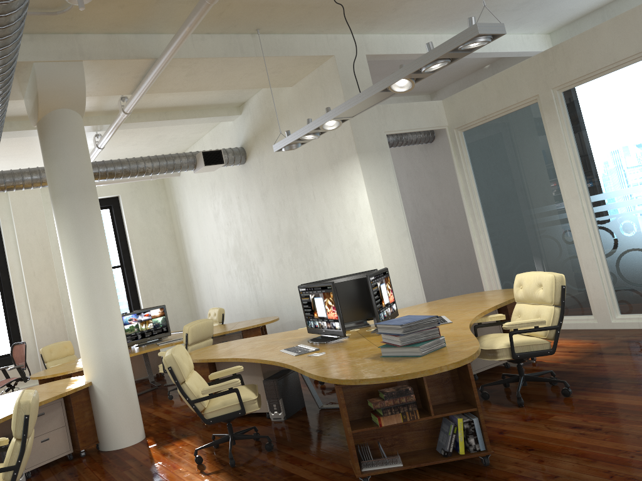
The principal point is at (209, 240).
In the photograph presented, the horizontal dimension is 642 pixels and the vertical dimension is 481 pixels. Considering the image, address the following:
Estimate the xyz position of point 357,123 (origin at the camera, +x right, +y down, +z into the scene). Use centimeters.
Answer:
(197, -156, 743)

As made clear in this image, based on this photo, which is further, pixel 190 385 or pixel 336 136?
pixel 336 136

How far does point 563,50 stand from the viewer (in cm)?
653

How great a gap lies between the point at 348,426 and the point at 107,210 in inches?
740

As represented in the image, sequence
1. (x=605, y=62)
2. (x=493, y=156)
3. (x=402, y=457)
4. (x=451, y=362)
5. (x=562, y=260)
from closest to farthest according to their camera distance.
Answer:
(x=451, y=362) → (x=402, y=457) → (x=605, y=62) → (x=562, y=260) → (x=493, y=156)

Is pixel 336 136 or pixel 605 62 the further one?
pixel 336 136

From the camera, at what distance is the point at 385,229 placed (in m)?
7.36

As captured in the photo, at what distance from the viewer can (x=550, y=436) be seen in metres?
3.82

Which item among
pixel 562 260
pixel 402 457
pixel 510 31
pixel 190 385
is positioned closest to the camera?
pixel 402 457

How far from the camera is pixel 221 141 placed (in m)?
10.7

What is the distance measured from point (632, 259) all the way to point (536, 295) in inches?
99.2

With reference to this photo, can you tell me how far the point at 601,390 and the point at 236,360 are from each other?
121 inches

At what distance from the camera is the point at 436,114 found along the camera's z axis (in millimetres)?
8064

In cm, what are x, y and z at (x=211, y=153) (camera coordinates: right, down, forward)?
(3, -148, 945)

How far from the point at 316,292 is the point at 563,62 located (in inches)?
167

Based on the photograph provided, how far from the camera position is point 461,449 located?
11.7ft

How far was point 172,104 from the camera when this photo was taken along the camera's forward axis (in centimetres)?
900

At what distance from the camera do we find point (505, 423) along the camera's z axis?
4257mm

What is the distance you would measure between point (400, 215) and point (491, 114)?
1830 mm

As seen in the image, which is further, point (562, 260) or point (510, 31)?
point (510, 31)

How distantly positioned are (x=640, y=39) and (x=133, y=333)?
7352 mm

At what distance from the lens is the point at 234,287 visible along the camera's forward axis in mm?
11192

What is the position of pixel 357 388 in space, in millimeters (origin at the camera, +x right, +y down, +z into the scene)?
(1032, 1035, 3882)
